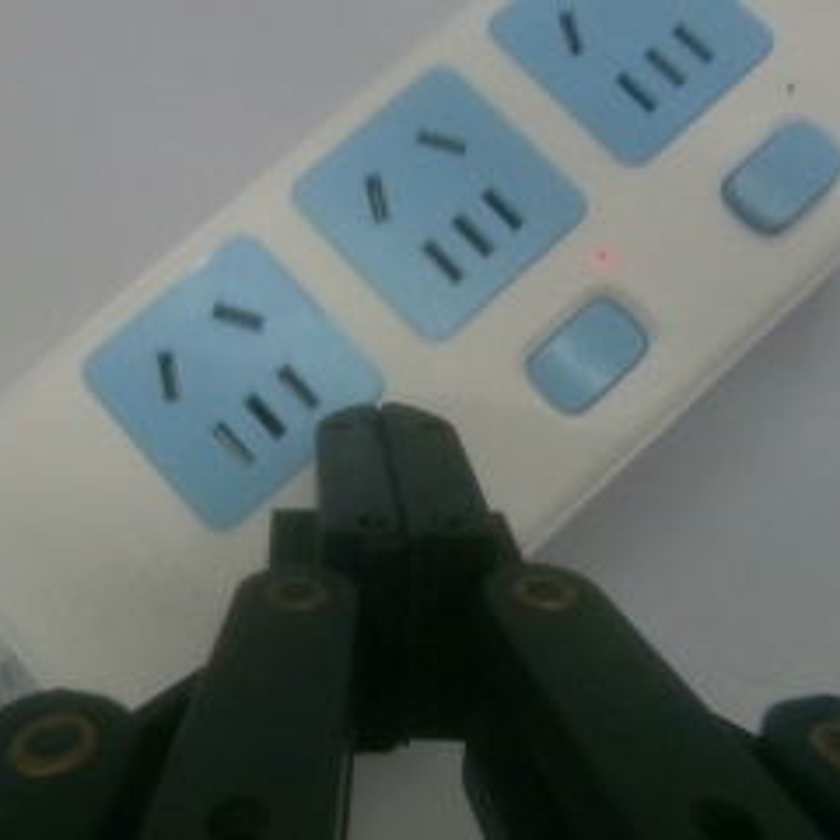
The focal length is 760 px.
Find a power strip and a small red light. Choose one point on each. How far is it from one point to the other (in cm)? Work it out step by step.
Power strip: at (442, 211), depth ≈ 11.7 cm
Small red light: at (603, 257), depth ≈ 11.5 cm
Gap in the image plane ≈ 2.5 cm
Depth gap = 11.7 - 11.5 = 0.2 cm
Total distance = √(gap in the image plane² + depth gap²) = √(2.5² + 0.2²) = 2.5 cm
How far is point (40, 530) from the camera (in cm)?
11.1
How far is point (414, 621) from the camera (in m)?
0.08
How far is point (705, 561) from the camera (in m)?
0.14
